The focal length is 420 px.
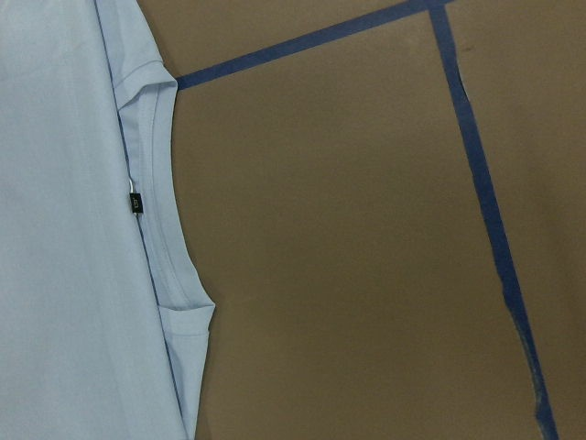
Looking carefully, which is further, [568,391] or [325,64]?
[325,64]

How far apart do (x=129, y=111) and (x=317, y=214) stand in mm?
157

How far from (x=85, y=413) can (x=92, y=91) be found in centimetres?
23.4

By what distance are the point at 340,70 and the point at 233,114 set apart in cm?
7.8

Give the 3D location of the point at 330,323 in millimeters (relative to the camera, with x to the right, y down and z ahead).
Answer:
(23, 66, 268)

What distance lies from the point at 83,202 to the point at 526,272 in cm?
29.8

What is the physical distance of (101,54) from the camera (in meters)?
0.32

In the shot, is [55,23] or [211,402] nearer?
[211,402]

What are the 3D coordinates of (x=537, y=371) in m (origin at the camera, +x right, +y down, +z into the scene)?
(0.138, 0.087, 0.239)

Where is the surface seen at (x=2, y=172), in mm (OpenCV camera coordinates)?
(-229, -36, 331)

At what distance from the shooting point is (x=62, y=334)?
0.31m

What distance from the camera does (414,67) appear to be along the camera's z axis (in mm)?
268

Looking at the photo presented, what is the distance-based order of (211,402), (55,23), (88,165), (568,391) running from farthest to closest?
(55,23), (88,165), (211,402), (568,391)

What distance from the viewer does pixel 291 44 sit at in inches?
11.31

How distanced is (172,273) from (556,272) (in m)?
0.24

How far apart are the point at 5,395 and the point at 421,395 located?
30.0 centimetres

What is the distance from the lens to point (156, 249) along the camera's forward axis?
0.966 ft

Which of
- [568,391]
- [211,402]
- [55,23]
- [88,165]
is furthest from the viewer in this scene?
[55,23]

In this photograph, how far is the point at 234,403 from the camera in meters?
0.28

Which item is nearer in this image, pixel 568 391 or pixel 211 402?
pixel 568 391

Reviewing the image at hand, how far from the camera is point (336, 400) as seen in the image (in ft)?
0.86

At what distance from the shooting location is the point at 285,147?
0.927 ft

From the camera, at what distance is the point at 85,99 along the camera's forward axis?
0.32 metres
